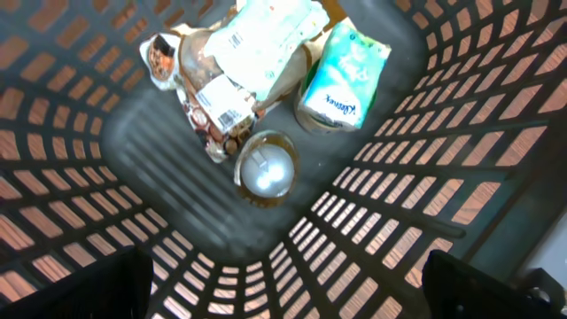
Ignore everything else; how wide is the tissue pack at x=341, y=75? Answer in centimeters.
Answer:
About 5.0 cm
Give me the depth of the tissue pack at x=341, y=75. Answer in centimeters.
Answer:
About 22.5 cm
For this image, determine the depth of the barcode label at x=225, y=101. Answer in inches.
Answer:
About 11.5 in
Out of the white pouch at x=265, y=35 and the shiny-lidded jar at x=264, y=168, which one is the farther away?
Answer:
The white pouch
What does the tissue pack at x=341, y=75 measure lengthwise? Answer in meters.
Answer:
About 0.078 m
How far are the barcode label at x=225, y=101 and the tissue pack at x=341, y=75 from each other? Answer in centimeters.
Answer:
About 12.4 cm
